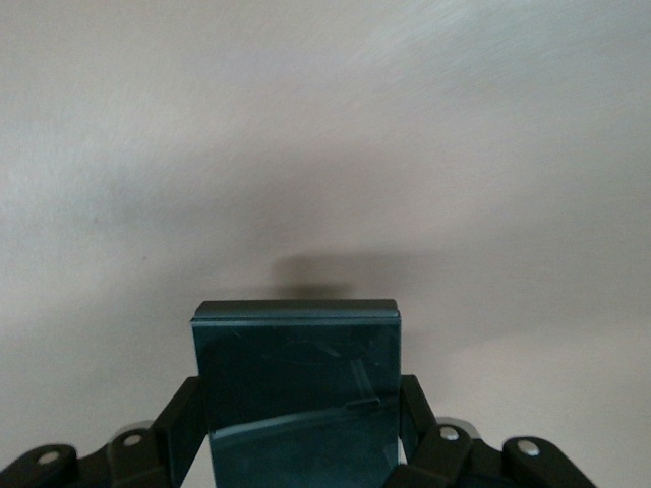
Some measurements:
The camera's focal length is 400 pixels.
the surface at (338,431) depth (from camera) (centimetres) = 13.3
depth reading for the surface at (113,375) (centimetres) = 19.6
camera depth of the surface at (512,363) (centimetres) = 19.0
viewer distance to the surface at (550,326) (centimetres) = 18.3
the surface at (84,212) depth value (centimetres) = 17.0
